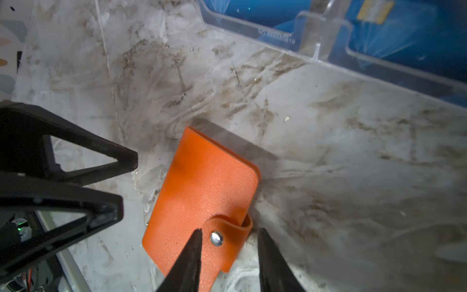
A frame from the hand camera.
Input: I need to center on the blue cards at (404, 30). Shift left or right? Use a full sentence.
Output: To bring the tool in line with the blue cards at (404, 30), nudge it right.
Input: The blue cards at (404, 30) — how far ahead of the fingertips along the approach axis, in centimetres? Use a full sentence.
Output: Projected onto the approach axis, the distance from the fingertips to the blue cards at (404, 30) comes to 2.2 cm.
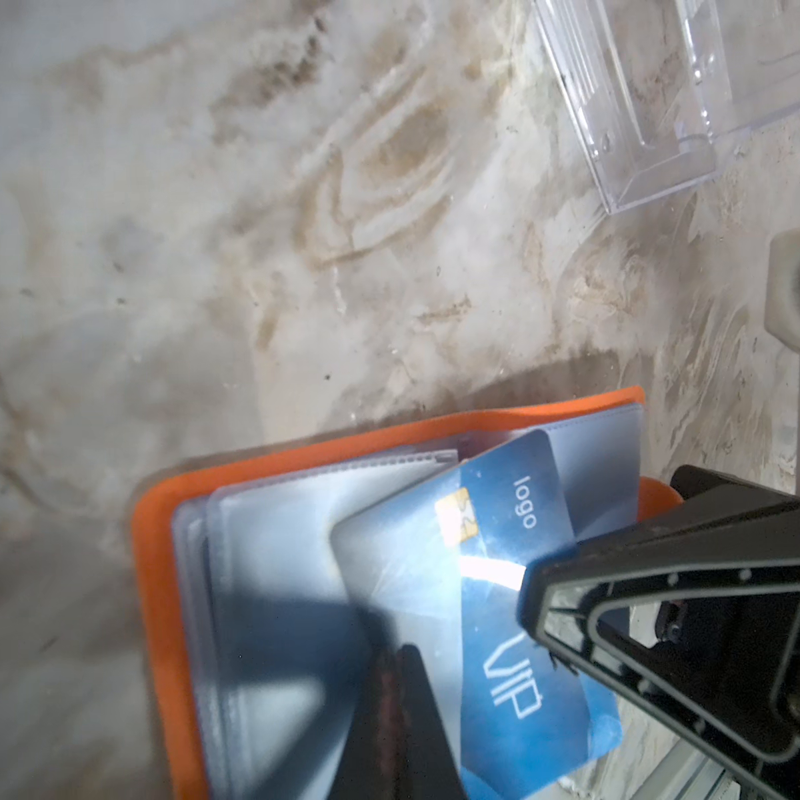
Input: I need to center on the blue VIP credit card at (517, 692). Shift left or right? Use a full sentence.
Output: To bring the tool in line with the blue VIP credit card at (517, 692), nudge it right.
Input: The blue VIP credit card at (517, 692) — how far ahead of the fingertips along the approach axis, in centimetres? Use a full sentence.
Output: Projected onto the approach axis, the distance from the fingertips to the blue VIP credit card at (517, 692) comes to 0.7 cm.
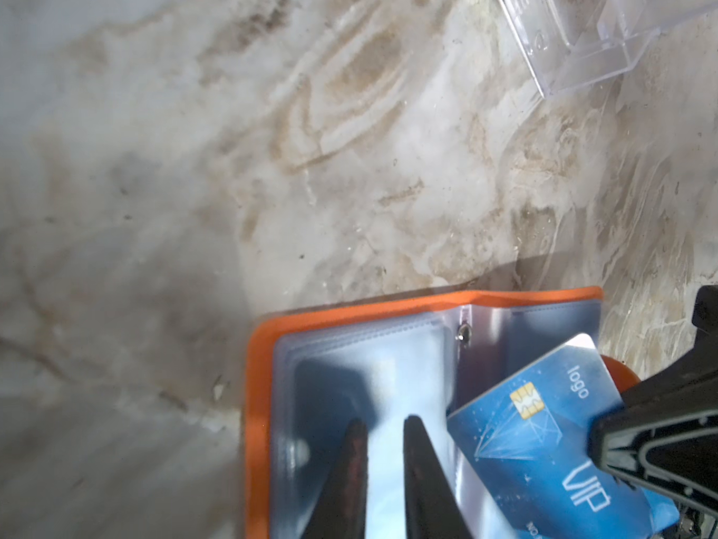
Input: I need to center on the blue card at (536, 446). Shift left or right? Use a full sentence.
Output: To bring the tool in line with the blue card at (536, 446), nudge it right.
Input: The blue card at (536, 446) — how far ahead of the fingertips along the approach axis, in centimetres? Use a full sentence.
Output: Projected onto the approach axis, the distance from the fingertips to the blue card at (536, 446) comes to 1.7 cm.
